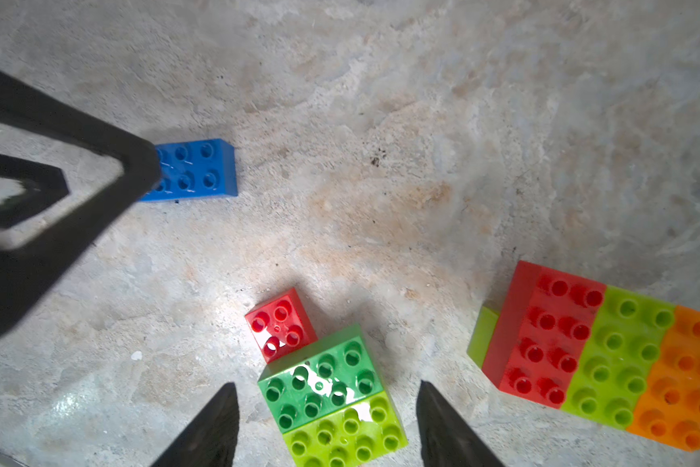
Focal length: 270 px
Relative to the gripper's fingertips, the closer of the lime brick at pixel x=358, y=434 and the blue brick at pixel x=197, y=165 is the lime brick.
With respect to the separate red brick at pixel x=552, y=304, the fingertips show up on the left side of the frame.
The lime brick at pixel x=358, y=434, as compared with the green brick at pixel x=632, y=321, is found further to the left in the image.
